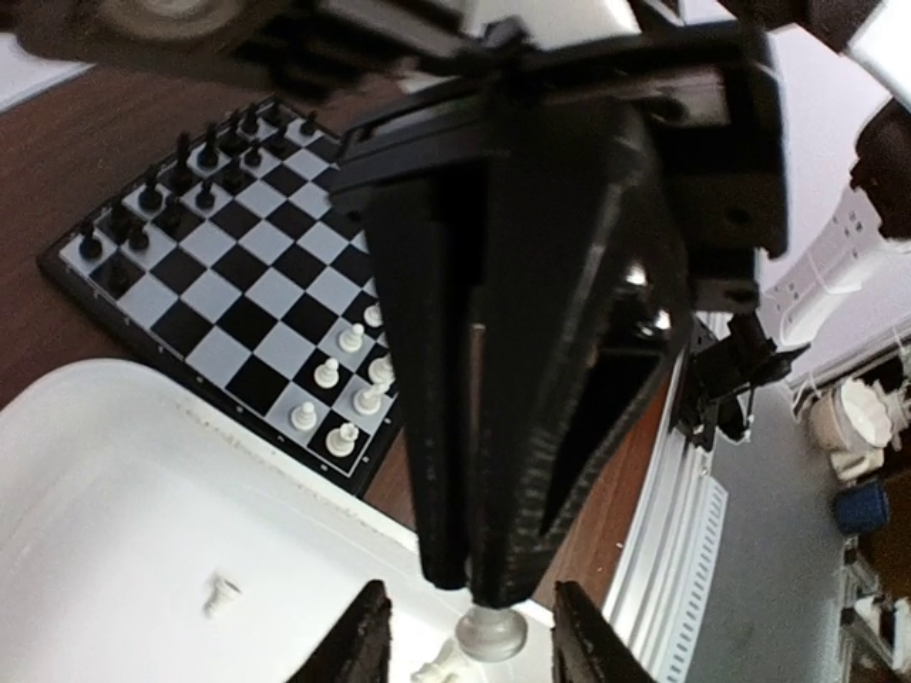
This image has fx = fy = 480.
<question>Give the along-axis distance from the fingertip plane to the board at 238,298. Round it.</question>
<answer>Estimated 22 cm.</answer>
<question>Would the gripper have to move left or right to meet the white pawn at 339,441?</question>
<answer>My answer: left.</answer>
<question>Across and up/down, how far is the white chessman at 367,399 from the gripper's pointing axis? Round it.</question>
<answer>Go 7 cm to the left and 6 cm down.</answer>
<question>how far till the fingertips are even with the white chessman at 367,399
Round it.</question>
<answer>Around 20 cm to go.</answer>
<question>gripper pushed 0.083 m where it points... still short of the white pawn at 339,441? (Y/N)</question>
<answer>Y.</answer>
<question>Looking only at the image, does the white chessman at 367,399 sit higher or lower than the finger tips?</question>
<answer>The white chessman at 367,399 is higher in the image.</answer>
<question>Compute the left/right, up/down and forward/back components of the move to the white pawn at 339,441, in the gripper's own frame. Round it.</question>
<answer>In the end effector's frame, the offset from the fingertips to the white pawn at 339,441 is 8 cm to the left, 8 cm down and 17 cm forward.</answer>
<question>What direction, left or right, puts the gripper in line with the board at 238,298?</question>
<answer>For the board at 238,298, it's left.</answer>
